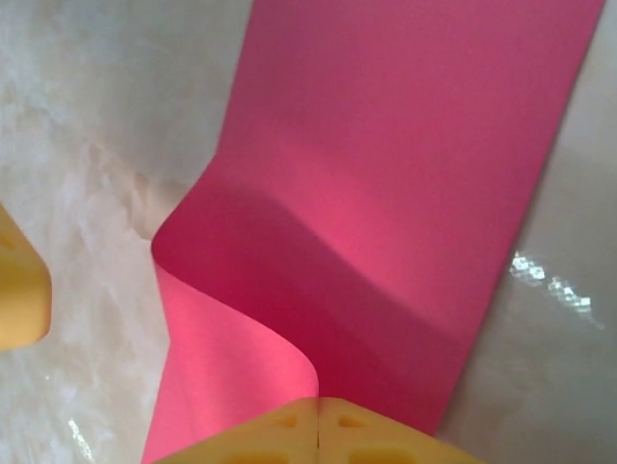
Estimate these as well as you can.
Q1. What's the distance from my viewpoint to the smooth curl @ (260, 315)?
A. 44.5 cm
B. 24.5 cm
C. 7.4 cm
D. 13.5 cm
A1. D.

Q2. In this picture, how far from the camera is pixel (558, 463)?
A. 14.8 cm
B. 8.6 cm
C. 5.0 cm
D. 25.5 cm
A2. B.

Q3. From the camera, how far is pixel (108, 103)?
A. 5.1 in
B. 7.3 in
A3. B.

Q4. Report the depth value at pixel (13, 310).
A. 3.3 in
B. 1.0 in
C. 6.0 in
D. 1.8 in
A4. A.

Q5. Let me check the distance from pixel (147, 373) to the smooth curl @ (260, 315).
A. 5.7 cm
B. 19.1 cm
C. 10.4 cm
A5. A.

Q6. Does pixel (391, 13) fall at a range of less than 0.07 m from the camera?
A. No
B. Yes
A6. A.

